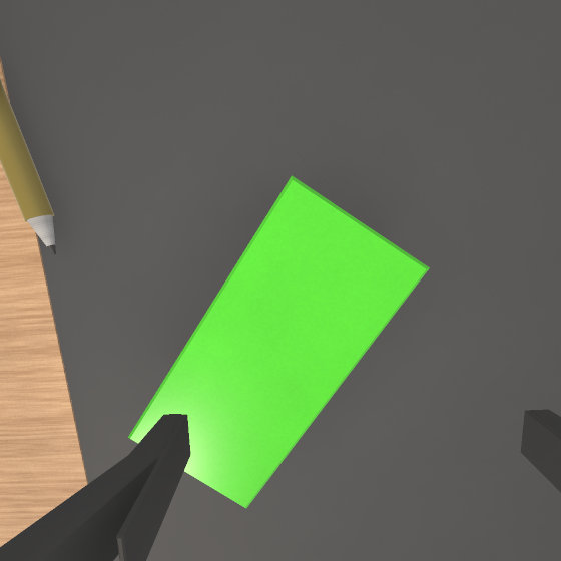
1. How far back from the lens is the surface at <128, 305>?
0.136 m.
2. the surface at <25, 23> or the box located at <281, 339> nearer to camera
The box located at <281, 339>.
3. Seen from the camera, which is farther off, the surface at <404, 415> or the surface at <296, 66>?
The surface at <404, 415>.
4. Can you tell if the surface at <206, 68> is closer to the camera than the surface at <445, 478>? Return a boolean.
True
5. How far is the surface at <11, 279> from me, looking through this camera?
0.137 m.
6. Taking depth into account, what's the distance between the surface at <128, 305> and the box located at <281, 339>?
0.074 m.
